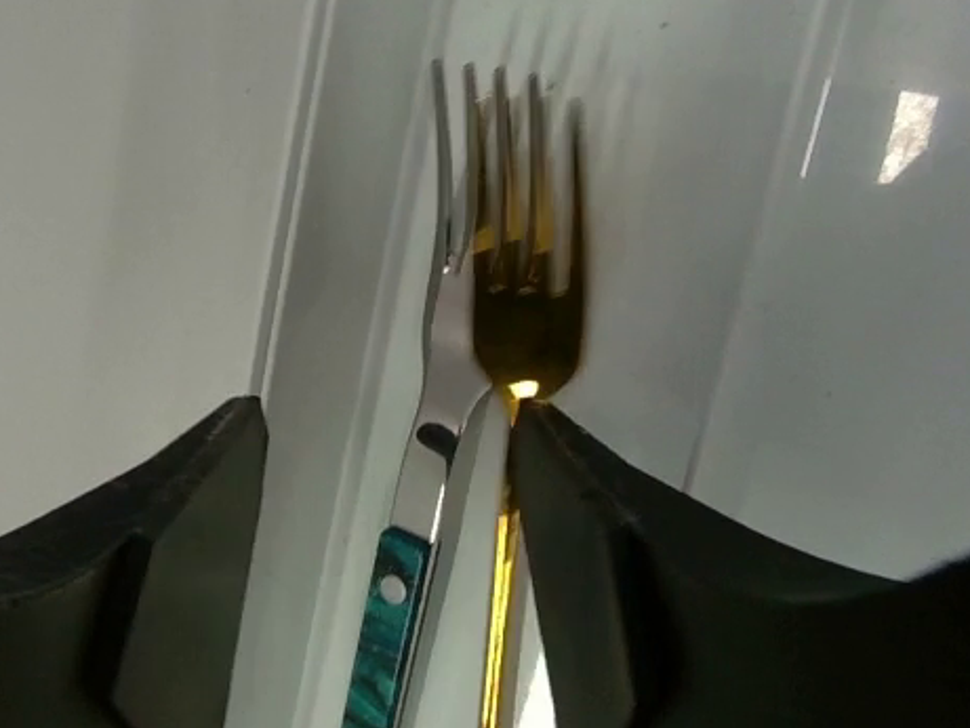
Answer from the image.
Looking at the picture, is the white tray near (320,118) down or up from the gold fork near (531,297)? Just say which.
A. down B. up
B
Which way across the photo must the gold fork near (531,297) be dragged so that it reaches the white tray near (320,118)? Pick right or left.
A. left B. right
A
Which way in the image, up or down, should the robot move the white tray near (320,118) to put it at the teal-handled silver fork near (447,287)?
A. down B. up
A
